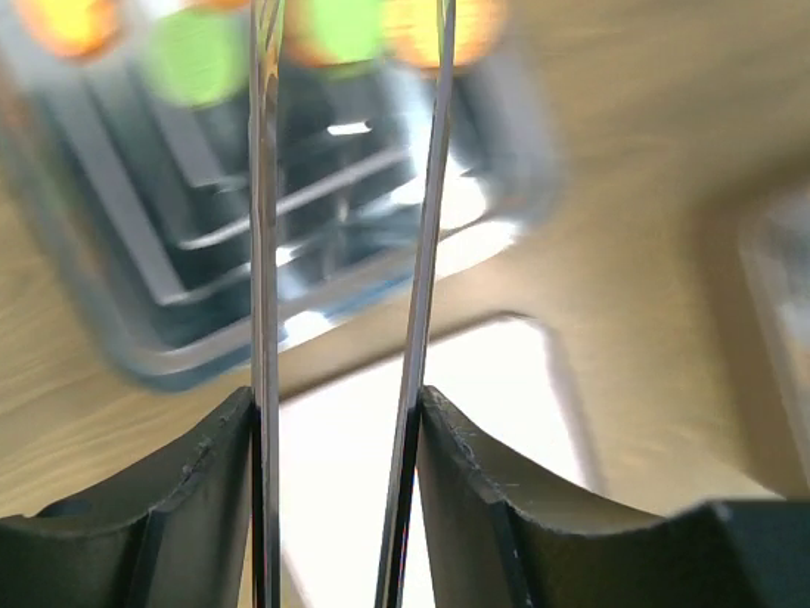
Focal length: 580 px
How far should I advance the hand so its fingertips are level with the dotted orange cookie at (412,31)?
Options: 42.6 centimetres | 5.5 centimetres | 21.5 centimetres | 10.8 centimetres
21.5 centimetres
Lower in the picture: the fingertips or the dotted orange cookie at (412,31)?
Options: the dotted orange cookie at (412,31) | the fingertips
the fingertips
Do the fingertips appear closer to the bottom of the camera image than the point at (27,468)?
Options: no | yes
no
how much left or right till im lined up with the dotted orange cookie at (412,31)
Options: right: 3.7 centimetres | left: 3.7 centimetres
right: 3.7 centimetres
